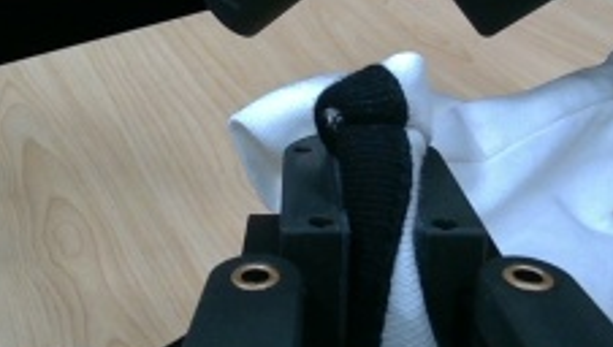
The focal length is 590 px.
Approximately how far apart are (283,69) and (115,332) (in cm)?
21.4

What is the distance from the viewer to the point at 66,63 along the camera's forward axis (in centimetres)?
40.6

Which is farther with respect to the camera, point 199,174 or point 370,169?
point 199,174

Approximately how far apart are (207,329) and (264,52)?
1.207ft

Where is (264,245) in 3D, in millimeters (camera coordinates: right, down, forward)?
(-6, 10, 87)

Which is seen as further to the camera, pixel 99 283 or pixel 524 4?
pixel 99 283

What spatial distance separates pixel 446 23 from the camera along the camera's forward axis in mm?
447

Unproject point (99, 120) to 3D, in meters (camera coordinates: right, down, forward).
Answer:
(-0.127, -0.033, 0.357)

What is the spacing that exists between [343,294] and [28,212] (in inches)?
10.45

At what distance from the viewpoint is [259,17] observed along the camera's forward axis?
16.2 cm

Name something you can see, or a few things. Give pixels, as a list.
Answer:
- cloth (595, 185)

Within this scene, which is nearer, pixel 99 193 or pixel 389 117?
pixel 389 117

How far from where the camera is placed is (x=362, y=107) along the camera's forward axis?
104 mm

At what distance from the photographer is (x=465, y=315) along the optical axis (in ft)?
0.264

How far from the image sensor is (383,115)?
0.337ft

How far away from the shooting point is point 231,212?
0.986ft

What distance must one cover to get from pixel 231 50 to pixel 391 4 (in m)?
0.142

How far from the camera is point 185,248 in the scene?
0.283 meters
